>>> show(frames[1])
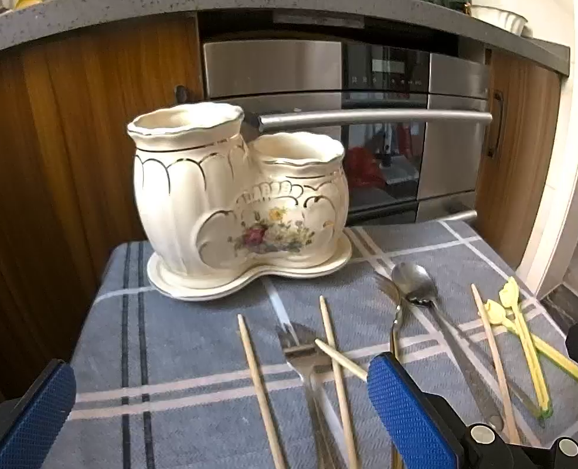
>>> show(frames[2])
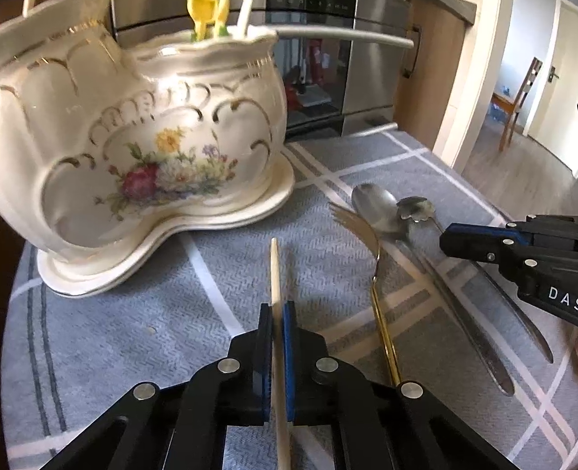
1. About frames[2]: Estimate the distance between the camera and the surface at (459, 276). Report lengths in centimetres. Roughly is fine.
16 cm
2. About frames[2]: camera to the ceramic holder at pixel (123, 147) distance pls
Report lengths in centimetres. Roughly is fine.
9 cm
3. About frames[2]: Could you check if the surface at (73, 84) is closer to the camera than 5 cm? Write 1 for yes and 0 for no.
0
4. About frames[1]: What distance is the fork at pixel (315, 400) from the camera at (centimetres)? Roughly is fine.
22 cm
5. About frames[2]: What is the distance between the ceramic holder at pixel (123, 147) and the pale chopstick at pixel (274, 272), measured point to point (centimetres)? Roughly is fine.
10 cm
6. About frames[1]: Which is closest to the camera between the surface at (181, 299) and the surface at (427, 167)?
the surface at (181, 299)
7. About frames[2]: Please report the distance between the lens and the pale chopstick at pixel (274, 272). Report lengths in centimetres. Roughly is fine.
15 cm
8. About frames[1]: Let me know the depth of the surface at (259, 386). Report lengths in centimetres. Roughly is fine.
22 cm
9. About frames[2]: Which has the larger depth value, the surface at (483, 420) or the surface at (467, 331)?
the surface at (467, 331)
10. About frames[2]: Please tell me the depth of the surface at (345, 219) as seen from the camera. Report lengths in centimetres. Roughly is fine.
19 cm
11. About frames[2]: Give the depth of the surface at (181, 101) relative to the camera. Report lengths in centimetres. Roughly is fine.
10 cm
